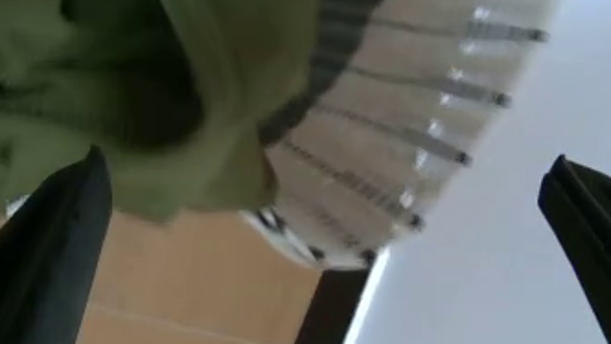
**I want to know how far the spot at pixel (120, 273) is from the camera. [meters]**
0.73 meters

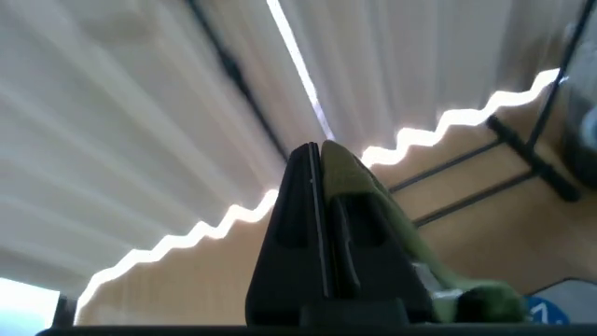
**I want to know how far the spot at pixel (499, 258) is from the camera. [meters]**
0.93 meters

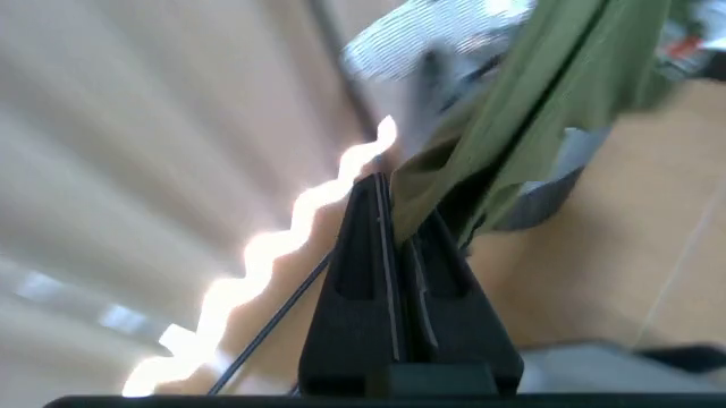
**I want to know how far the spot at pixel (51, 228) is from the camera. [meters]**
0.63 meters

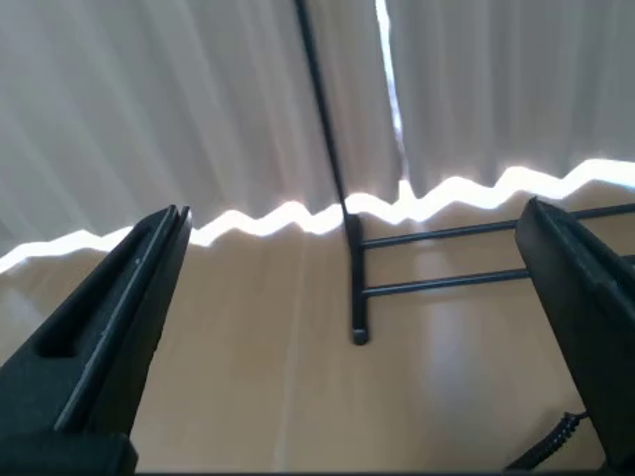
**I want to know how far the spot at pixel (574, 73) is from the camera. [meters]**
0.96 meters

